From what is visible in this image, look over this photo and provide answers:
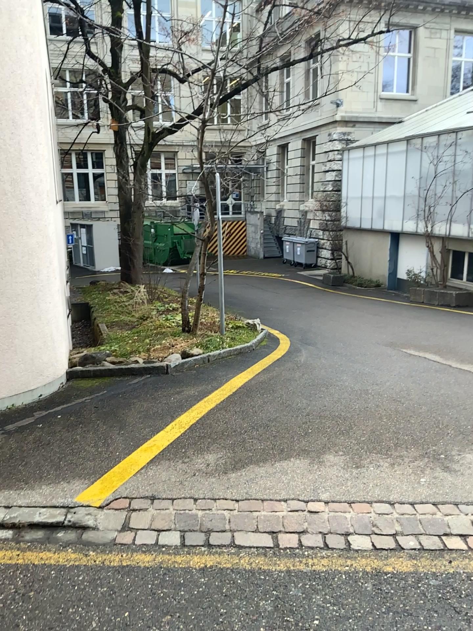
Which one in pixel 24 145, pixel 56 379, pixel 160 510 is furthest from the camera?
pixel 56 379

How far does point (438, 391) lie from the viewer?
475 centimetres

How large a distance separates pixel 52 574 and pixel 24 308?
7.80ft

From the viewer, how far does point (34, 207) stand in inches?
171

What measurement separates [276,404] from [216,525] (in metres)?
1.85

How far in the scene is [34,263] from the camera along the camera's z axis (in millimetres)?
4293

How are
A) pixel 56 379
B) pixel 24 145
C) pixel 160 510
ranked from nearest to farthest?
pixel 160 510 < pixel 24 145 < pixel 56 379

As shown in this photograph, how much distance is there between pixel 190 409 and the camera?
4188 millimetres

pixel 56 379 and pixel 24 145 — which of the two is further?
pixel 56 379

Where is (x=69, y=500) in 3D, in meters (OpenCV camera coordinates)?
(-0.88, 1.02, 2.78)

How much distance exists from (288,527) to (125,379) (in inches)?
109

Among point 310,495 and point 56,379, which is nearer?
point 310,495

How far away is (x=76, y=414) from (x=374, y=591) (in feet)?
8.40

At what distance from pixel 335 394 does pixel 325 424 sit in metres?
0.75

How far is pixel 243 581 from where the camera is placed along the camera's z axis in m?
2.23

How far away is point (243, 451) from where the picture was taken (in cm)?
342

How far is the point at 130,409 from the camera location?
4.15m

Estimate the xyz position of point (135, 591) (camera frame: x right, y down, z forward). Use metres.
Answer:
(-0.41, 1.16, 2.16)

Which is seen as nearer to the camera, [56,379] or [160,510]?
[160,510]

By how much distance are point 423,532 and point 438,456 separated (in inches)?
36.5

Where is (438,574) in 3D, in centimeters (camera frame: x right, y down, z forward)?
(89, 117, 231)

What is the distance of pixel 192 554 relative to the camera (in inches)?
94.6

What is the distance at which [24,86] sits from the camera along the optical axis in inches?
167
